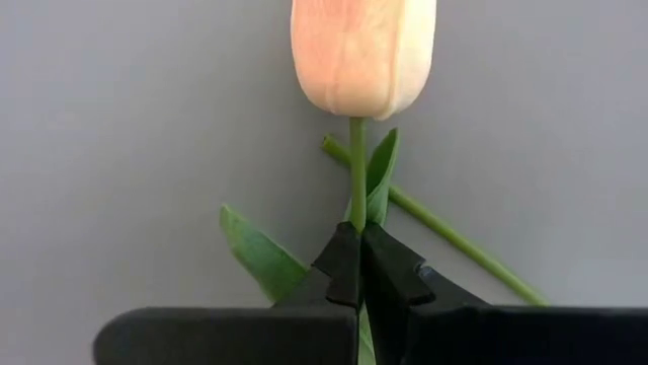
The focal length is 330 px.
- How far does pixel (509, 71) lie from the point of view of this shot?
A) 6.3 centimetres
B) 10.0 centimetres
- B
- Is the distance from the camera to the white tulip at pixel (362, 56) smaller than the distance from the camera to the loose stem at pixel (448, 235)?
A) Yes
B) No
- A
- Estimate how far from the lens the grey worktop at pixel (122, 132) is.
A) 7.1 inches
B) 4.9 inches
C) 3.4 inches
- C
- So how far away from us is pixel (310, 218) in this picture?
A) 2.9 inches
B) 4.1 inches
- B
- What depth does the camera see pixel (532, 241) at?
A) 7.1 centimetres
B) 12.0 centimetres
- B
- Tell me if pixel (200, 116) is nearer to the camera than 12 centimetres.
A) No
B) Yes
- B
